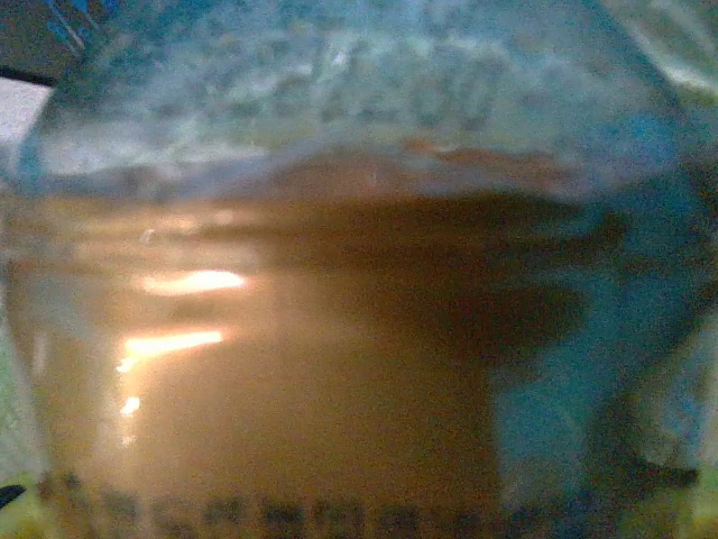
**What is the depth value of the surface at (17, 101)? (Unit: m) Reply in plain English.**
The camera is 0.515 m from the surface at (17, 101).

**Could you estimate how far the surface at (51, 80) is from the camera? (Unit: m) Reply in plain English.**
It's 0.515 m away.

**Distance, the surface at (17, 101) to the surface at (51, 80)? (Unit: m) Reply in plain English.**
~0.047 m

